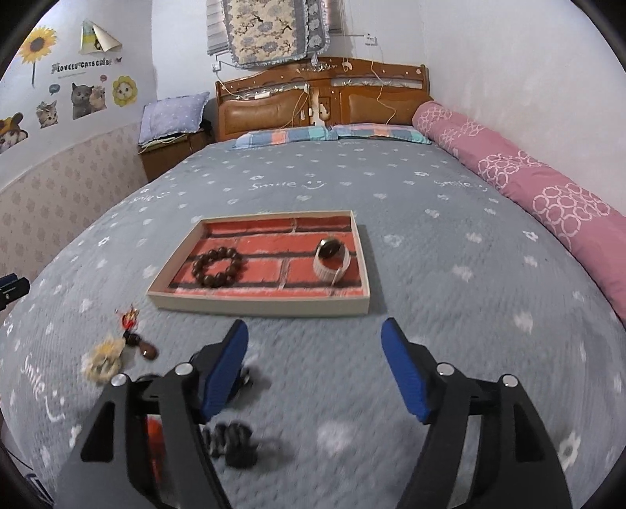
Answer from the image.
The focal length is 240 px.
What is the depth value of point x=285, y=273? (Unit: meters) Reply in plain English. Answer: It's about 0.381 m away.
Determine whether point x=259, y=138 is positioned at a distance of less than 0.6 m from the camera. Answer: No
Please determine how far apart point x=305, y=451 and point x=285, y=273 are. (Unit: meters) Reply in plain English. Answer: Approximately 0.263 m.
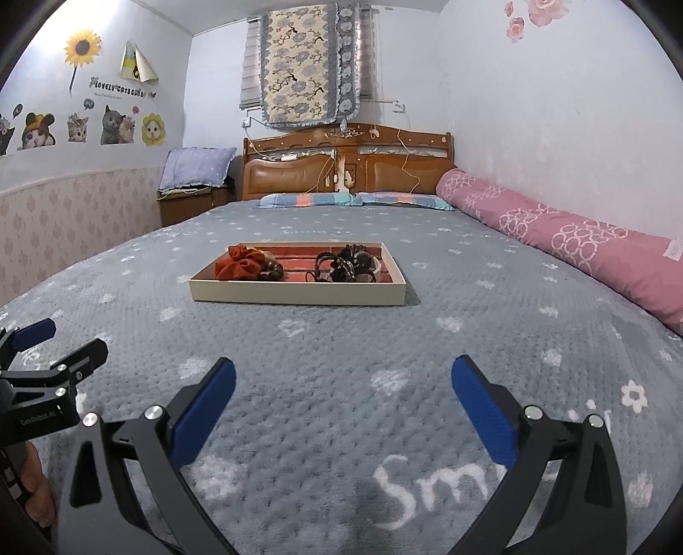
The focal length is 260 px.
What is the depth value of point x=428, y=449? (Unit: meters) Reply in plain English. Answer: It's about 0.149 m away.
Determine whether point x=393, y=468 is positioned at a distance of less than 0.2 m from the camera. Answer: Yes
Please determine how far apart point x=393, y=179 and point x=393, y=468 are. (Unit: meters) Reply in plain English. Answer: Approximately 2.033 m.
